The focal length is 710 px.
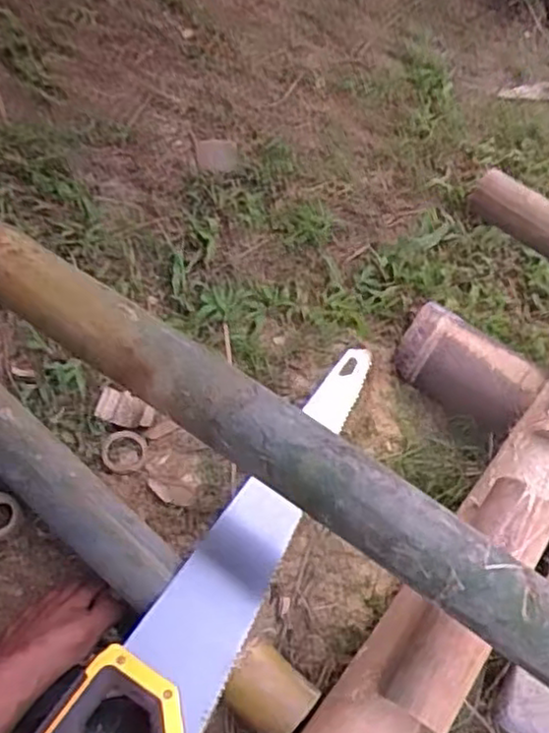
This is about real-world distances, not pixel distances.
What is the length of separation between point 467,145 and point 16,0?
794 mm

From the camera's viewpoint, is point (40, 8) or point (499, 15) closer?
point (40, 8)

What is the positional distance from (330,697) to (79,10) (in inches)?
44.08

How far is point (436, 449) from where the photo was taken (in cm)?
84.9

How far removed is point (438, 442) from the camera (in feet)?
2.811

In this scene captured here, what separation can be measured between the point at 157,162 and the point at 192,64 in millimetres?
211

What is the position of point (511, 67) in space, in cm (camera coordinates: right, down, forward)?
(42.6, -53.3, 129.6)

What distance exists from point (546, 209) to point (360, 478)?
0.467 meters

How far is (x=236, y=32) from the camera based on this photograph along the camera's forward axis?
1.282 m

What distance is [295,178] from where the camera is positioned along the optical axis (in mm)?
1086

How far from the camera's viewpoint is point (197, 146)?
3.673 feet

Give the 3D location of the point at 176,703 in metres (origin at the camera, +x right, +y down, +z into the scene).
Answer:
(-0.090, 0.311, 0.630)

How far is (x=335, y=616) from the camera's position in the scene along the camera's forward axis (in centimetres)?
74.6

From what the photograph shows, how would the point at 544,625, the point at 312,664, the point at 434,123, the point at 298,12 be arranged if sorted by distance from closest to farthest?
the point at 544,625 → the point at 312,664 → the point at 434,123 → the point at 298,12

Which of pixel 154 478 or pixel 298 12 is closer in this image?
pixel 154 478

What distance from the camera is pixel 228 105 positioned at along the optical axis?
1155mm

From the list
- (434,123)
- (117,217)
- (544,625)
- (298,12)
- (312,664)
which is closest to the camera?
(544,625)

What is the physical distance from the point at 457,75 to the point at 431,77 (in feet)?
0.199

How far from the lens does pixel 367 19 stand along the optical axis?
130.8cm

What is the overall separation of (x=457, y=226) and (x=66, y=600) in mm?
726

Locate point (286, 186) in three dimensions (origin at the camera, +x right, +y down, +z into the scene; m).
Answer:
(0.020, -0.266, 1.080)

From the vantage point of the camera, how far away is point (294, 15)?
1311 mm

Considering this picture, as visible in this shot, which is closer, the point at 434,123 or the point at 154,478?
the point at 154,478
